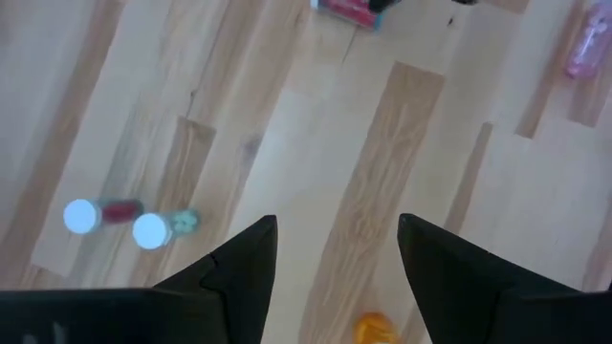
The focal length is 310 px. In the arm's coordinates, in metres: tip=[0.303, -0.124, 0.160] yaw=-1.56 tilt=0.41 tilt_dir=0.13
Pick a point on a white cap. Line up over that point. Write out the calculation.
White cap: at (151, 232)
Where the gripper would land: (331, 207)
Offset right in the picture ≈ -0.133 m
Offset up in the picture ≈ -0.016 m
Picture right, in the arm's axes = (cos(yaw), sin(yaw)) = (cos(-1.56), sin(-1.56)) = (0.011, -1.000)
Picture up, in the arm's axes = (-sin(yaw), cos(yaw)) = (1.000, 0.011)
Move = offset right × picture right + offset up × picture up = -0.133 × (0.011, -1.000) + (-0.016) × (1.000, 0.011) = (-0.017, 0.133) m
Target = tip + move = (0.303, -0.124) + (-0.017, 0.133) = (0.286, 0.009) m
Distance to move = √((-0.017)² + 0.133²) = 0.134 m
Lined up before the move (within 0.02 m)? 0.134 ≥ 0.02, so no
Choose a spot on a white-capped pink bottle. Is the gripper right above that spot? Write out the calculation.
White-capped pink bottle: at (589, 51)
Where the gripper would land: (331, 207)
Offset right in the picture ≈ 0.216 m
Offset up in the picture ≈ 0.130 m
Picture right, in the arm's axes = (cos(yaw), sin(yaw)) = (cos(-1.56), sin(-1.56)) = (0.011, -1.000)
Picture up, in the arm's axes = (-sin(yaw), cos(yaw)) = (1.000, 0.011)
Move = offset right × picture right + offset up × picture up = 0.216 × (0.011, -1.000) + 0.130 × (1.000, 0.011) = (0.132, -0.215) m
Target = tip + move = (0.303, -0.124) + (0.132, -0.215) = (0.435, -0.339) m
Distance to move = √(0.132² + (-0.215)²) = 0.252 m
Lined up (within 0.02 m)? 0.252 ≥ 0.02, so no
